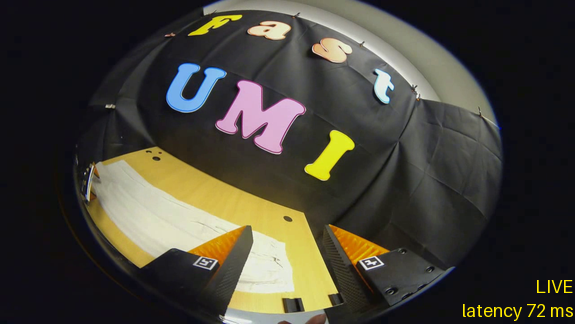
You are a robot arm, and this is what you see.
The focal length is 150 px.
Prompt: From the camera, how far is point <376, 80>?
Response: Approximately 0.596 m.

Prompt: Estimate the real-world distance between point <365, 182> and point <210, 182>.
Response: 0.963 m or so.

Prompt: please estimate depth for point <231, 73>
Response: 0.566 m.

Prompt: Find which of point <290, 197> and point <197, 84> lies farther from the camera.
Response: It's point <290, 197>.

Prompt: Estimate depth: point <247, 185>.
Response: Roughly 0.832 m.

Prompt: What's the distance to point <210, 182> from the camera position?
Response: Roughly 0.755 m from the viewpoint.

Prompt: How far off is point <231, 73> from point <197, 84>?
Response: The distance is about 0.199 m.

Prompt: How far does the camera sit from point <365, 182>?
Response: Maybe 0.839 m.

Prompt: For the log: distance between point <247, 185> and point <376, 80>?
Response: Best guess: 1.070 m.

